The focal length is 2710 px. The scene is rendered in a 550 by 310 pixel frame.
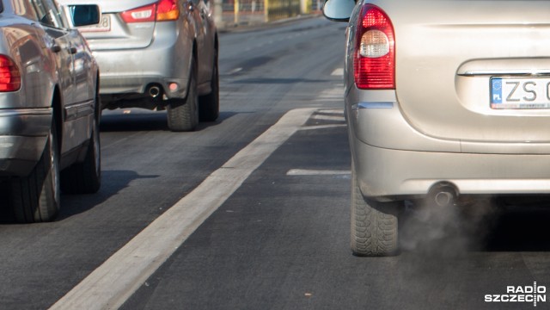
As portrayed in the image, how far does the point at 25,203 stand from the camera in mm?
15789

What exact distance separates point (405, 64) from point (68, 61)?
208 inches

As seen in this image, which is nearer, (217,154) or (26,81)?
(26,81)

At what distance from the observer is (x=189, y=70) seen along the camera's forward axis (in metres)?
27.4

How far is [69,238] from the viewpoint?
1498cm

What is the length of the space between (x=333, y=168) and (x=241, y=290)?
9.02 meters

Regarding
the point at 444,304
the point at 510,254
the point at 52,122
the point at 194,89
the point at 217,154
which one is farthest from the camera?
the point at 194,89

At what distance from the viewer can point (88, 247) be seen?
14.3 m

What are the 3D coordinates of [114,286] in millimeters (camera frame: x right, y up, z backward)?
(-724, -592, -12234)

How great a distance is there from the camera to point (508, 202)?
13.0 meters

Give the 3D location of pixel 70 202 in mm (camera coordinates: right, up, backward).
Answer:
(-1359, -316, -17953)

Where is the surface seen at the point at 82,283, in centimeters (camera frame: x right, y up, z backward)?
(-88, -59, -1240)

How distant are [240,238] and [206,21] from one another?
15819mm

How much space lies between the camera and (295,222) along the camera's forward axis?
1580cm

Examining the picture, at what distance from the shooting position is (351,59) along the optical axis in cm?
1279

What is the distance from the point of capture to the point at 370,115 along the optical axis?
12.3m

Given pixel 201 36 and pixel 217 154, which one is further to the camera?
pixel 201 36

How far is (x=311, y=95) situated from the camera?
4050 centimetres

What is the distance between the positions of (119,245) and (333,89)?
2910 cm

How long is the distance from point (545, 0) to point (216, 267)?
218cm

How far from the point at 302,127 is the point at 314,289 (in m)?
16.5

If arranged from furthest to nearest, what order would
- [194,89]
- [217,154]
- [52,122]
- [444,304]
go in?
[194,89] → [217,154] → [52,122] → [444,304]

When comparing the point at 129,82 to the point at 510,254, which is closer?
the point at 510,254
